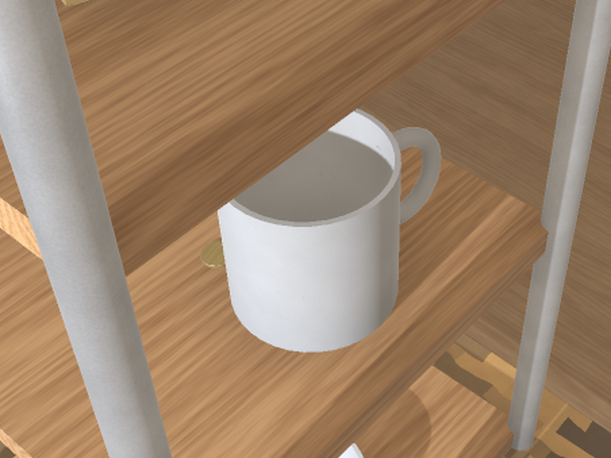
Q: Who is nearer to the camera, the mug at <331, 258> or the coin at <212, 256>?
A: The mug.
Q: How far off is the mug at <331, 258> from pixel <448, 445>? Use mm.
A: 291 mm.
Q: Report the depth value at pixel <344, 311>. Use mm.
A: 508 mm.
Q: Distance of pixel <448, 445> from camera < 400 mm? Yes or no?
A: No.
